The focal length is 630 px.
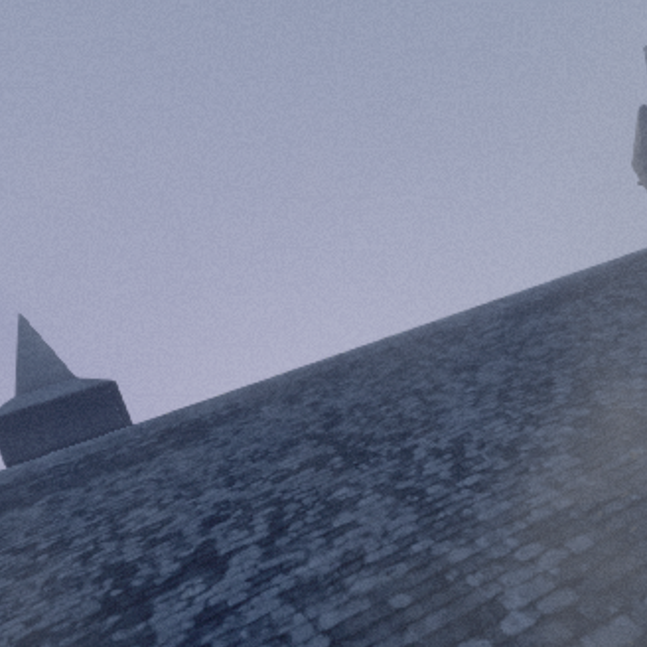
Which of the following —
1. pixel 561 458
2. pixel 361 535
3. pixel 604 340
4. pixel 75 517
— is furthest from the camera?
pixel 604 340

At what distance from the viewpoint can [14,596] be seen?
26.1ft

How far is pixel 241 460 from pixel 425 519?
3.81m

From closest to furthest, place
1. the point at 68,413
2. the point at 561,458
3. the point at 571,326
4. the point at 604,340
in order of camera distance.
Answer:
the point at 561,458
the point at 604,340
the point at 571,326
the point at 68,413

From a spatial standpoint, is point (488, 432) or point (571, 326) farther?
point (571, 326)

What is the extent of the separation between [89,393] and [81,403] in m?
0.43

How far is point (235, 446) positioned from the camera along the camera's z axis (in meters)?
10.6

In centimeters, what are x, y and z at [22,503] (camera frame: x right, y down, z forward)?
(-477, 301, 1065)

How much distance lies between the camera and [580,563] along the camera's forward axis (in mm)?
5816

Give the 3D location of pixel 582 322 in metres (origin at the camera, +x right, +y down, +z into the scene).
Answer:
(5.16, 0.01, 12.10)

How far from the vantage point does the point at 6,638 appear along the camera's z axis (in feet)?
23.5

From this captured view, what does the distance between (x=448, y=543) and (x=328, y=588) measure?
1.42m

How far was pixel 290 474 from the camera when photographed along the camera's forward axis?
9.15 metres

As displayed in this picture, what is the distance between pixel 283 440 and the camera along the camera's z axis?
1037 cm

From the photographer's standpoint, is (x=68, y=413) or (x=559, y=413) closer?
(x=559, y=413)

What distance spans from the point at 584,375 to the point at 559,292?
16.0 ft

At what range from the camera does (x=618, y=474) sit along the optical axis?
7.08 meters

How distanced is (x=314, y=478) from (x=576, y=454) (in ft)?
12.0

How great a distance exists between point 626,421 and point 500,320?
5.46 m

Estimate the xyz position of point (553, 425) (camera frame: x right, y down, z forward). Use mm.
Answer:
(3299, 1457, 8554)

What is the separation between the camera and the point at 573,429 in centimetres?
832

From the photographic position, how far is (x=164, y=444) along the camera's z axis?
1152 cm

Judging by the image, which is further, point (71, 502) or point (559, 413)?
point (71, 502)
